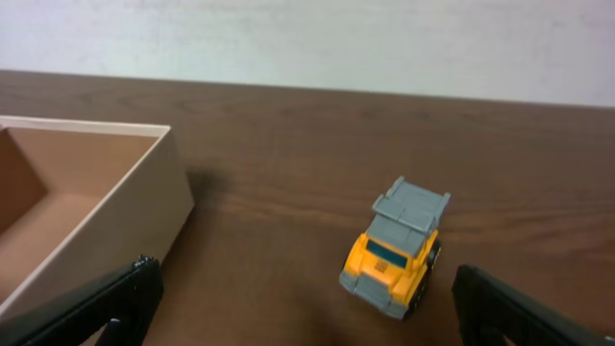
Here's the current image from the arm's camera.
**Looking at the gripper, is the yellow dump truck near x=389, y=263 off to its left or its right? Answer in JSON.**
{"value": "right"}

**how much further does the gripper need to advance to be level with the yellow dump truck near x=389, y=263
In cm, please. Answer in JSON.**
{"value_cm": 11.3}

